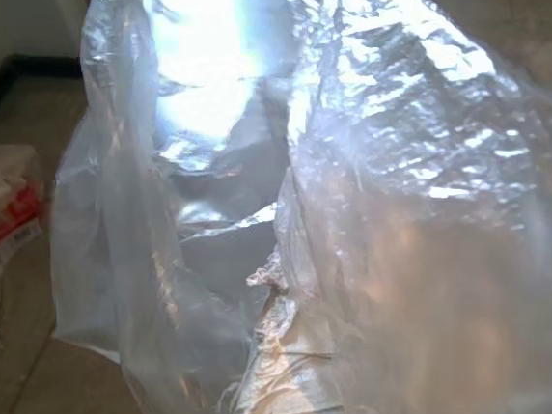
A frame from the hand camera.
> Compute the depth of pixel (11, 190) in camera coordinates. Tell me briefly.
It's roughly 1.01 m from the lens.
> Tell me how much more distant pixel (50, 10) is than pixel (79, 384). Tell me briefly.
by 0.43 m
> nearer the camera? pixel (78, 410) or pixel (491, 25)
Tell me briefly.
It looks like pixel (78, 410) is nearer.
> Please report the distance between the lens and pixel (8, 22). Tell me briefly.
1.32 m, roughly.
